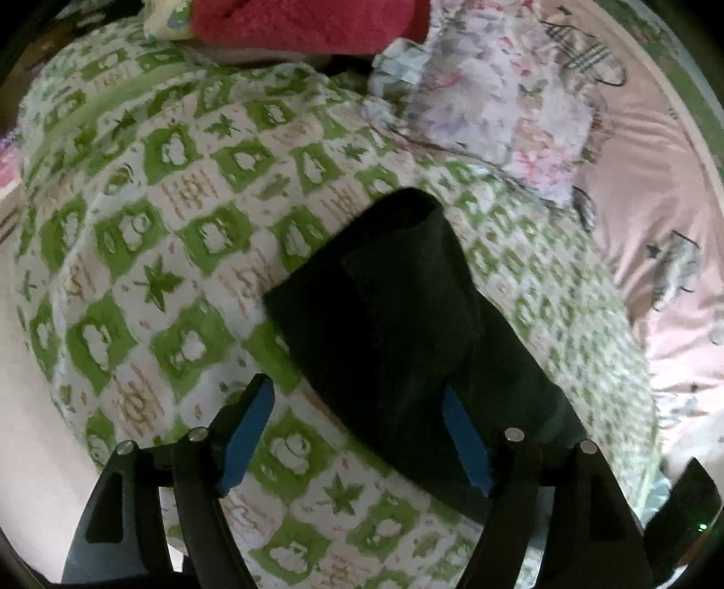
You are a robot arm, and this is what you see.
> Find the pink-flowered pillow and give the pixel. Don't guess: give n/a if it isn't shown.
(494, 104)
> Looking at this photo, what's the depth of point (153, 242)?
~12.6 centimeters.
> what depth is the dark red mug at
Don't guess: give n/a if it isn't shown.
n/a
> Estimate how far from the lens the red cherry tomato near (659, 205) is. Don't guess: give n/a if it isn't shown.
n/a
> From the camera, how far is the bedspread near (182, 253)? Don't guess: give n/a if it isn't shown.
~13.5 centimeters.
